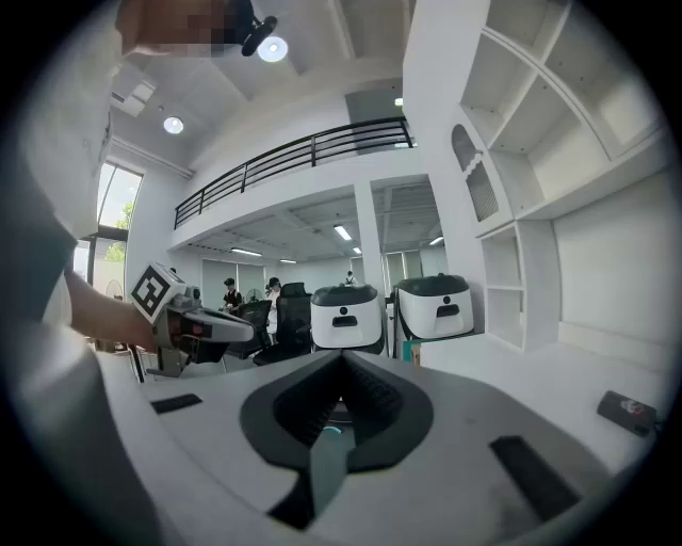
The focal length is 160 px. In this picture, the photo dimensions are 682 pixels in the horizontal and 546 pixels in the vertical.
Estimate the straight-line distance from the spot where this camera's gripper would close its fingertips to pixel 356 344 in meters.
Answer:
1.057

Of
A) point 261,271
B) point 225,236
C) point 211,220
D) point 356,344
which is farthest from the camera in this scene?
point 261,271

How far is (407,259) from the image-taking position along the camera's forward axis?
6.348 meters

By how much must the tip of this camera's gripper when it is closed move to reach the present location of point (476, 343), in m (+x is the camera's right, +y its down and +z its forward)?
(0.638, 0.306, 0.464)

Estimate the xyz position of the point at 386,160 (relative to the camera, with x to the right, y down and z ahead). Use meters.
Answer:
(0.624, -1.477, 1.942)

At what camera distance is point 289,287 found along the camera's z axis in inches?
75.14

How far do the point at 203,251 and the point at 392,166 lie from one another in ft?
19.274

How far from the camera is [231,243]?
4.342m

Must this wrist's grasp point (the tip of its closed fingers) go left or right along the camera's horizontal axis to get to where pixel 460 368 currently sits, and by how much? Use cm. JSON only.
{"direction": "right", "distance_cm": 43.5}

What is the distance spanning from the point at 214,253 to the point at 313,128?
4959 mm

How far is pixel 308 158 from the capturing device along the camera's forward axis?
2469 millimetres

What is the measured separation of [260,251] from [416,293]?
5.447 metres

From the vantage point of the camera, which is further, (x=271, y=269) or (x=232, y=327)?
(x=271, y=269)

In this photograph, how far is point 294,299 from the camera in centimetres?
185.6

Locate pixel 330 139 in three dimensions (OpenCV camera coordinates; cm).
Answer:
(-18.3, -225.9, 239.0)

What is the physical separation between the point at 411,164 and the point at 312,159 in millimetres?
1620

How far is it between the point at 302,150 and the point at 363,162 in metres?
1.316

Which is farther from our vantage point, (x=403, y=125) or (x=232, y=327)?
(x=403, y=125)

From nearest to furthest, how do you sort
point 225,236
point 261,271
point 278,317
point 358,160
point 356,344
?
point 356,344 → point 278,317 → point 358,160 → point 225,236 → point 261,271

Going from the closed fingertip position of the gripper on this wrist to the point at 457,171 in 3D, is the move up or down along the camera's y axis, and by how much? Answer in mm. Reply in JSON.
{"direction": "up", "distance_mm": 611}

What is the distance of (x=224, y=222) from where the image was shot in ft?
8.523

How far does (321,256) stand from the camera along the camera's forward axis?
6.363 m

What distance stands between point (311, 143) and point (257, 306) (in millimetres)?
2831

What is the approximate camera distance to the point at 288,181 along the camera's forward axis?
2271 millimetres

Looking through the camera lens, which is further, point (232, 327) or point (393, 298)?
point (393, 298)

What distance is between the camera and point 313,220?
369.0 cm

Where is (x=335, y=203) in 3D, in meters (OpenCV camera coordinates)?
(-0.121, -1.256, 3.026)
